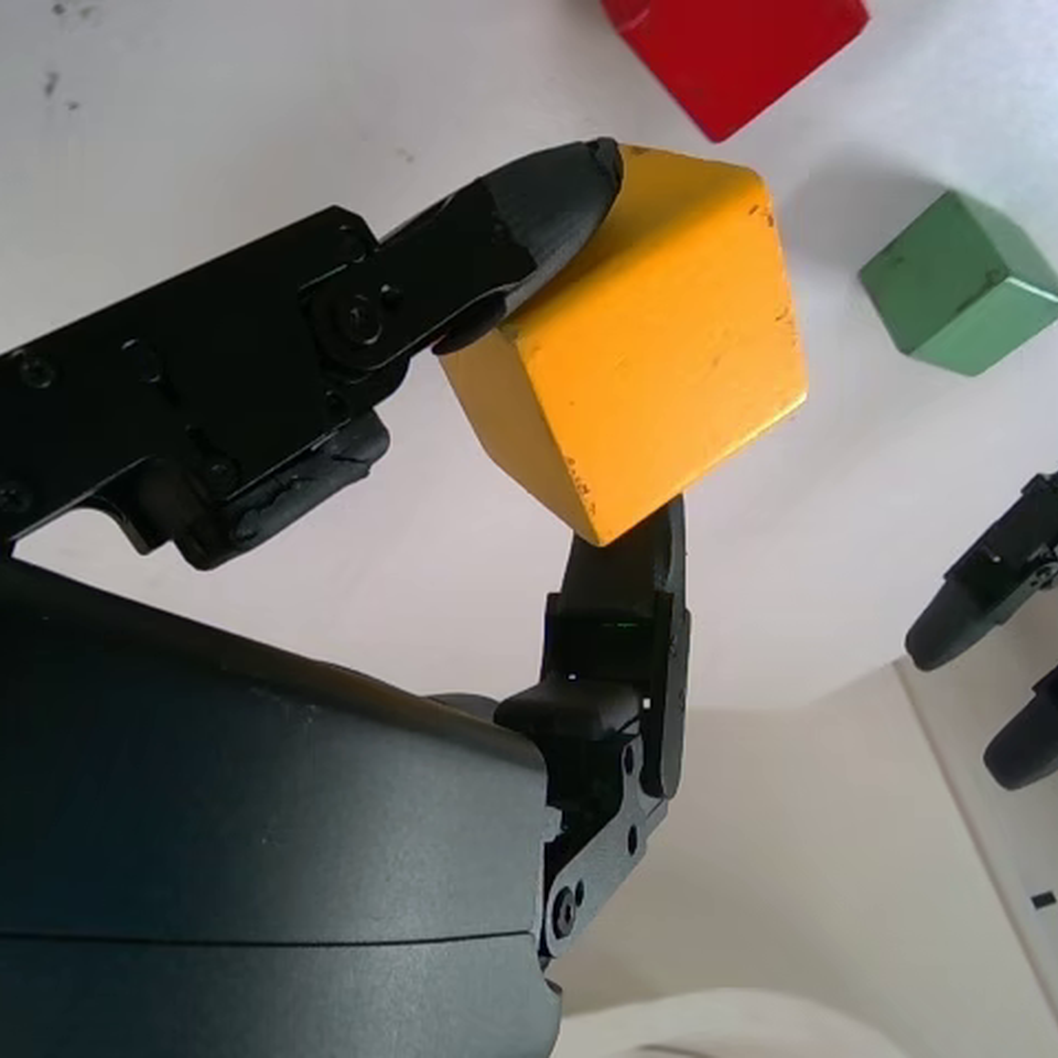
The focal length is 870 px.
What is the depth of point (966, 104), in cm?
29.0
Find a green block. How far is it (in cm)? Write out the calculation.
Location: (964, 287)
Opposite edges: (893, 341), (1027, 237)
Span in pixels = √((1027 − 893)² + (341 − 237)²) = 170 px
Actual span ≈ 6.3 cm
Distance from the camera = focal length × actual span ÷ span in pixels = 870 × 6.3 ÷ 170 = 32.2 cm
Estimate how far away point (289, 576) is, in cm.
46.3
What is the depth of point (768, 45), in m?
0.210
